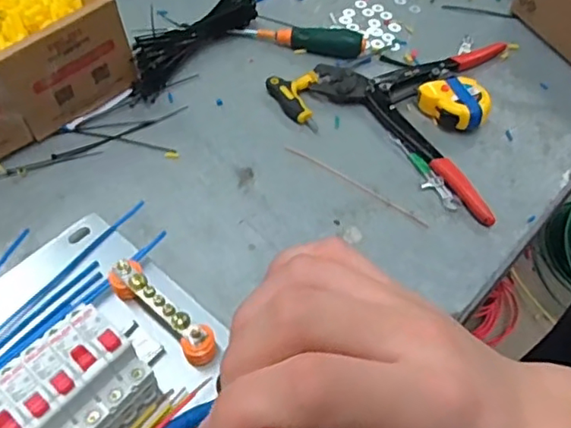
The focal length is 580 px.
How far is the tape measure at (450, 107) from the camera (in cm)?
67.4
